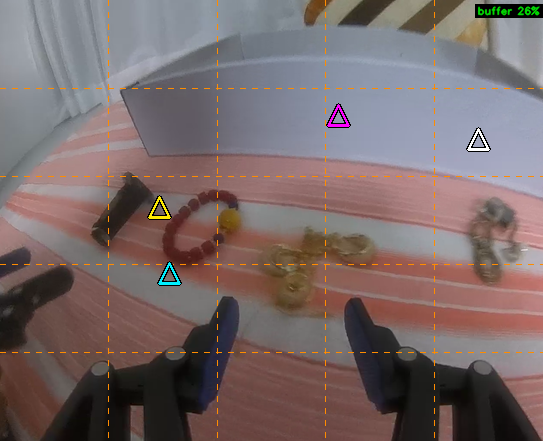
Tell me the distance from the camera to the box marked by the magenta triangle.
203 mm

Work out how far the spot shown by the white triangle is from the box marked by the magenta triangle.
124 mm

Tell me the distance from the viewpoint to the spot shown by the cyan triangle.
178 mm

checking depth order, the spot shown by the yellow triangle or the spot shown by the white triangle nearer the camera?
The spot shown by the white triangle

